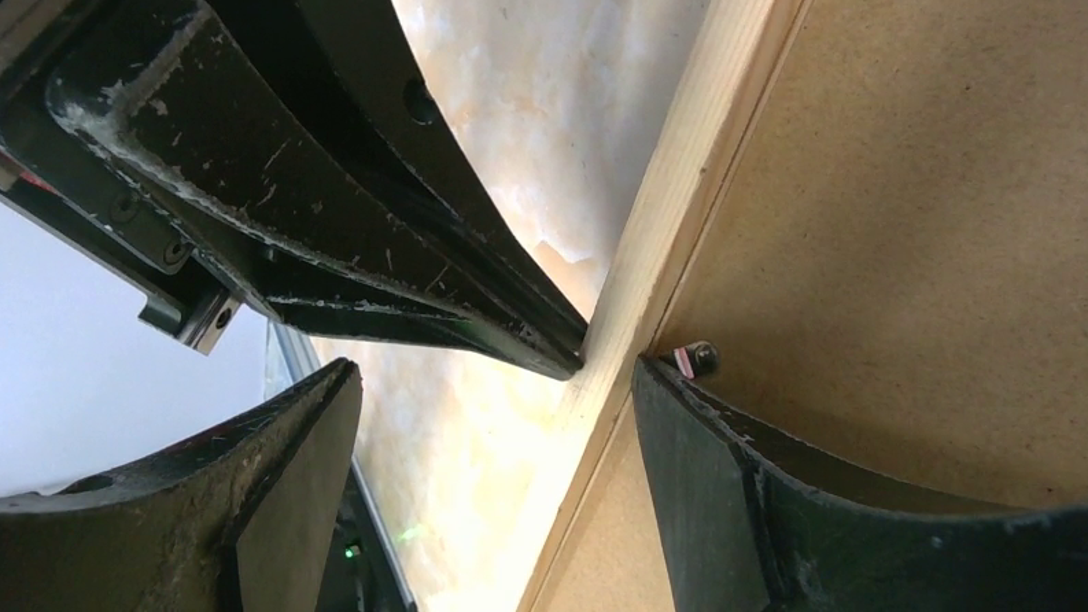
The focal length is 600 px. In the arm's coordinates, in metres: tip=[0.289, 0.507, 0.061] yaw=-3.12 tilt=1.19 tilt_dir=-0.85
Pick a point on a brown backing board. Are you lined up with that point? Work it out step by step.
Brown backing board: pixel (887, 290)
Spot straight below the gripper: (510, 367)
Offset right in the image ~ 0.076 m
Offset up in the image ~ 0.024 m
Image right, in the arm's axes = (cos(yaw), sin(yaw)) = (cos(-3.12), sin(-3.12)) = (-1.000, -0.022)
Image up, in the arm's axes = (-sin(yaw), cos(yaw)) = (0.022, -1.000)
Move = offset right * image right + offset up * image up = 0.076 * (-1.000, -0.022) + 0.024 * (0.022, -1.000) = (-0.075, -0.026) m
New position = tip + move = (0.289, 0.507) + (-0.075, -0.026) = (0.214, 0.481) m
Distance to move = sqrt((-0.075)**2 + (-0.026)**2) = 0.079 m
Lined up (within 0.02 m)? 0.079 >= 0.02, so no
